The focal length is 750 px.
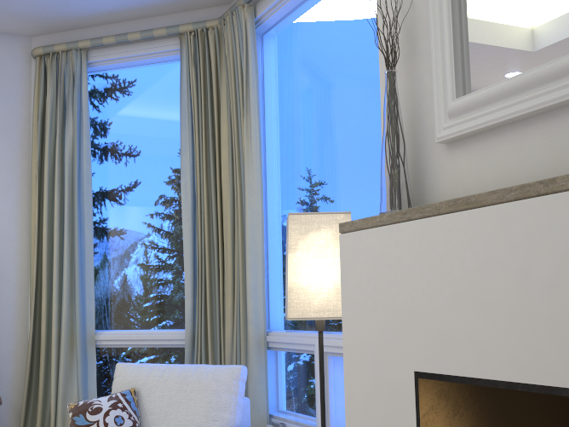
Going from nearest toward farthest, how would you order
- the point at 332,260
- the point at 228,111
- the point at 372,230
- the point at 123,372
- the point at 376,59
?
the point at 372,230 < the point at 332,260 < the point at 376,59 < the point at 123,372 < the point at 228,111

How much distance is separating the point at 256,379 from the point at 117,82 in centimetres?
186

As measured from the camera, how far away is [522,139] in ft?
4.98

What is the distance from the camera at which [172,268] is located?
12.9ft

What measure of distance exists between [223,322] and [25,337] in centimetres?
118

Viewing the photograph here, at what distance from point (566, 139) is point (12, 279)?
336 cm

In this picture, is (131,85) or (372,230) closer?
(372,230)

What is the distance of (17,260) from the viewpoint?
4.09 meters

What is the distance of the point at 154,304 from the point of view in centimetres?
395

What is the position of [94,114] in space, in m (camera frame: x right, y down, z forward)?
(-1.06, -0.55, 4.19)

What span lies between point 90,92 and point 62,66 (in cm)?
21

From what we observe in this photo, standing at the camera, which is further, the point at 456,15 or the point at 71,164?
the point at 71,164

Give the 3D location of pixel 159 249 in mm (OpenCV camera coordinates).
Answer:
(-664, 190, 3979)

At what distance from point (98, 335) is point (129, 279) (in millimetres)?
340

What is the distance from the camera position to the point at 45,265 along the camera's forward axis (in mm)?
3988

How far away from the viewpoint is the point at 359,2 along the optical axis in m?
2.96

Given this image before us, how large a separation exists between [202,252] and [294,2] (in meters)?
1.29

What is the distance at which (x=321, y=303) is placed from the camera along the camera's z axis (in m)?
2.22

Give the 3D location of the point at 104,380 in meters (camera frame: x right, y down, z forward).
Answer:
(-0.95, 0.88, 3.92)

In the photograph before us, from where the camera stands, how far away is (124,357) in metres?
3.90

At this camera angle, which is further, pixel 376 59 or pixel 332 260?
pixel 376 59

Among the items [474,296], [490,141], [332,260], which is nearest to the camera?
[474,296]

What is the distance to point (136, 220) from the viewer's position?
404 cm
